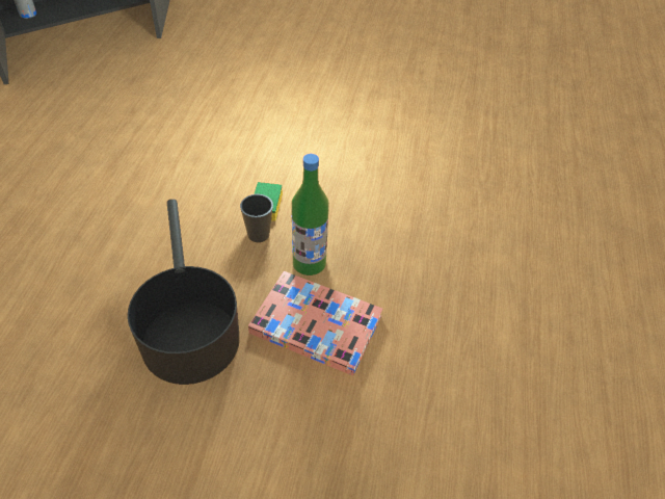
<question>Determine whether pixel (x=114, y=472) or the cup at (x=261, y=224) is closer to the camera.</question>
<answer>pixel (x=114, y=472)</answer>
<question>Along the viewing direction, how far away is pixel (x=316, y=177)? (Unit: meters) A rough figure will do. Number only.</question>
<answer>1.2</answer>
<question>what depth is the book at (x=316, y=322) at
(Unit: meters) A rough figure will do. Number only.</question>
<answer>1.2</answer>
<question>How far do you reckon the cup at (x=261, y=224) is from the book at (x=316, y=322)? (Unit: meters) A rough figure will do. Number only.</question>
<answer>0.3</answer>
